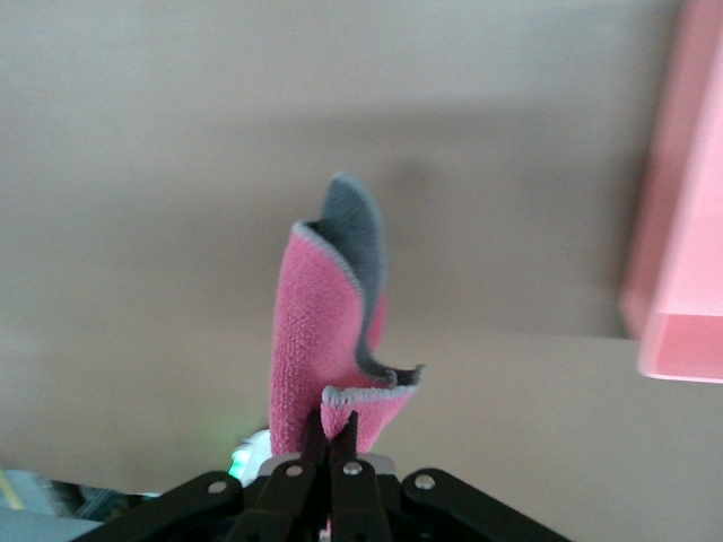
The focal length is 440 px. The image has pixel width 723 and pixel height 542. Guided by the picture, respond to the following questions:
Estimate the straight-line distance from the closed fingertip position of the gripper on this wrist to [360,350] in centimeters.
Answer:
3.2

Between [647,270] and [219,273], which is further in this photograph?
[219,273]

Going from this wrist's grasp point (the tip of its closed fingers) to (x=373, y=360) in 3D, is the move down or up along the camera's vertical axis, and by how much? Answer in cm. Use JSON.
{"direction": "up", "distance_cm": 2.5}

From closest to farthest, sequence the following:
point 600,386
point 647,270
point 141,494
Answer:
point 647,270, point 600,386, point 141,494

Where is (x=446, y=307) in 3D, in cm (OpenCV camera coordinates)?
(10.0, 4.2, 52.8)

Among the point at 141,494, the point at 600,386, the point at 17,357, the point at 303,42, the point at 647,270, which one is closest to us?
the point at 647,270

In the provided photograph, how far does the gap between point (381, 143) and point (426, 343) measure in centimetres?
25.5

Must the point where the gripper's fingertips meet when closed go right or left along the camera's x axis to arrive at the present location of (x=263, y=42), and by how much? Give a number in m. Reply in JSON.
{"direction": "left", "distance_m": 0.090}

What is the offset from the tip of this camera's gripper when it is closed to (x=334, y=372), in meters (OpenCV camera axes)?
(0.000, -0.023, 0.000)

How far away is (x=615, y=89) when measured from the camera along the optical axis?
0.39 meters

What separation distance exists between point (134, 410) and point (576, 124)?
0.78 m

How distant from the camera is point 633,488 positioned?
23.42 inches

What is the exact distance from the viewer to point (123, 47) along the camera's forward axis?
466 millimetres

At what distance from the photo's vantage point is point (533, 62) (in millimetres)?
394

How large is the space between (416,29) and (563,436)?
524mm

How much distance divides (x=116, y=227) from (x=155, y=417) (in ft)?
1.15

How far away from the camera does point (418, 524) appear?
0.11 m

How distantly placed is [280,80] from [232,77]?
5.4 cm

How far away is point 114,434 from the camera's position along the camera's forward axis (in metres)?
0.79

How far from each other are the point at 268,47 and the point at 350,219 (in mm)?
341

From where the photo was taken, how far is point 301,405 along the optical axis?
0.525ft

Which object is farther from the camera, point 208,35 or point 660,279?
point 208,35

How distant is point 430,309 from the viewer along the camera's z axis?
1.754 ft

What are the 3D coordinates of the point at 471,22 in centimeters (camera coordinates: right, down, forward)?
(9.7, -22.6, 39.0)

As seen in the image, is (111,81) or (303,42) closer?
(303,42)

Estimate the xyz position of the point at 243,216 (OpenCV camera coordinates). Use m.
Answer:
(-0.146, -0.069, 0.529)

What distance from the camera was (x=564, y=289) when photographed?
0.49m
